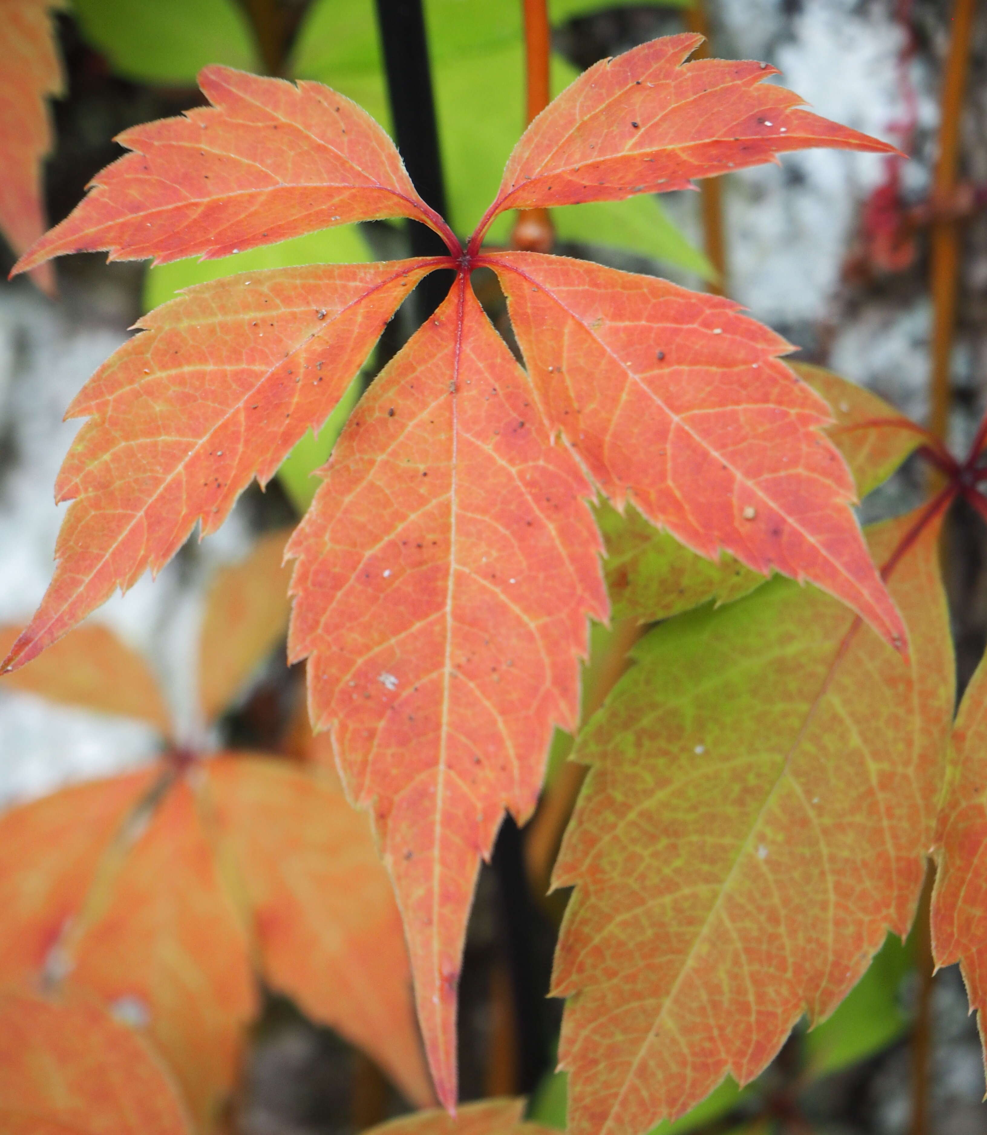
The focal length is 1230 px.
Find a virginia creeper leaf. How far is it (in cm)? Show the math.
Pixel: (442, 623)
Endpoints: (442, 1100), (459, 283)
Size in the image = √((459 - 442)² + (1100 - 283)²) = 817 px
Physical size ≈ 8.3 cm
Distance = focal length × physical size / size in the image = 1230 × 8.3 / 817 = 12.5 cm
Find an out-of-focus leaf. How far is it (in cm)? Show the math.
Pixel: (320, 908)
Endpoints: (242, 758), (419, 1106)
Size in the image = √((419 - 242)² + (1106 - 758)²) = 390 px
Physical size ≈ 6.2 cm
Distance = focal length × physical size / size in the image = 1230 × 6.2 / 390 = 19.6 cm
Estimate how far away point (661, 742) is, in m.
0.140
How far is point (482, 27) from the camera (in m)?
0.188
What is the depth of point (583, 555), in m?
0.124
